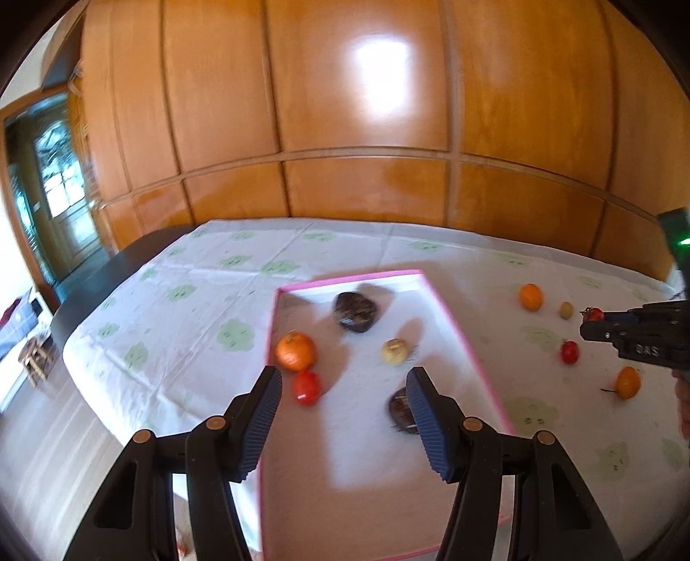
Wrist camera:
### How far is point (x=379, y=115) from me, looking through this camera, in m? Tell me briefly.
The camera sees point (x=379, y=115) at a depth of 0.431 m.

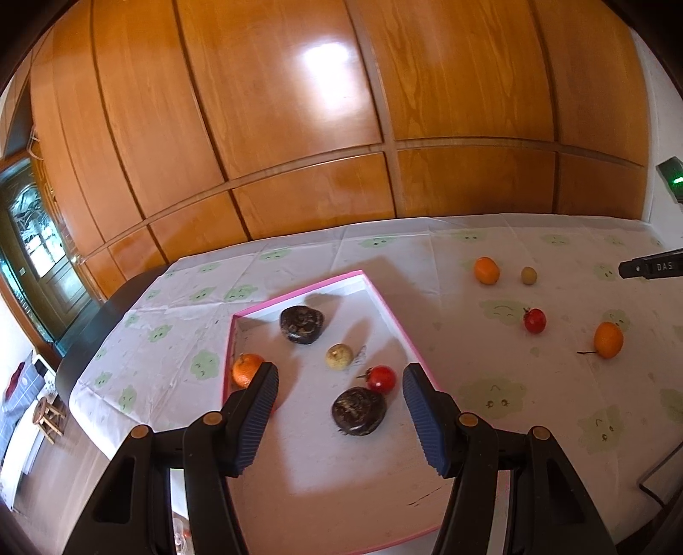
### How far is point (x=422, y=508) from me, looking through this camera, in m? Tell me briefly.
The camera sees point (x=422, y=508) at a depth of 0.138 m.

